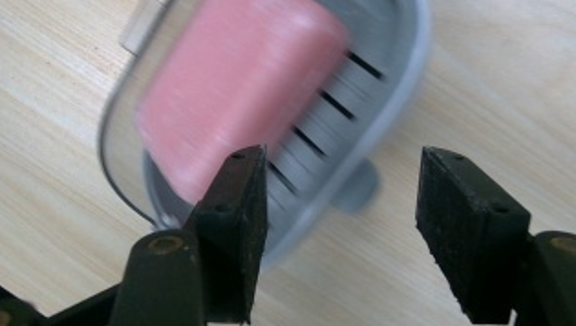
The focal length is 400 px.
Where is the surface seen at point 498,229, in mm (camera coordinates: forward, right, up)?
(70, 38, -12)

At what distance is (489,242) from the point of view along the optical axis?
2.78 inches

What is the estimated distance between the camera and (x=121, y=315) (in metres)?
0.055

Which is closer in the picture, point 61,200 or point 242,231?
point 242,231

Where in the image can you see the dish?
(399, 44)

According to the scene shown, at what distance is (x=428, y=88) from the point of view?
0.566ft

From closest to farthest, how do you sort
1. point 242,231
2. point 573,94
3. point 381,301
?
point 242,231 → point 573,94 → point 381,301

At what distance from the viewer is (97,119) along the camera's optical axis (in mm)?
210

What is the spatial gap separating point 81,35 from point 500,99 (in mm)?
203

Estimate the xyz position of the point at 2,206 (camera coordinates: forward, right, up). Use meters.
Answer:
(0.233, -0.161, -0.024)

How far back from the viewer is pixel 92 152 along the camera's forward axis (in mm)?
215

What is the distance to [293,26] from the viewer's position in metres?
0.134

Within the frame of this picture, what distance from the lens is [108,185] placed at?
8.52 inches

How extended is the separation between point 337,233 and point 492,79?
0.326 ft

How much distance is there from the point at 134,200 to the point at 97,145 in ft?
0.113

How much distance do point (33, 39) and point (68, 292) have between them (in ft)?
0.459

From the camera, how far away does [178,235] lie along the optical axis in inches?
2.88

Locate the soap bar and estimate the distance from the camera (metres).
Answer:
(238,107), 0.144 metres

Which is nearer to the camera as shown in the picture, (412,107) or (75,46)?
(412,107)
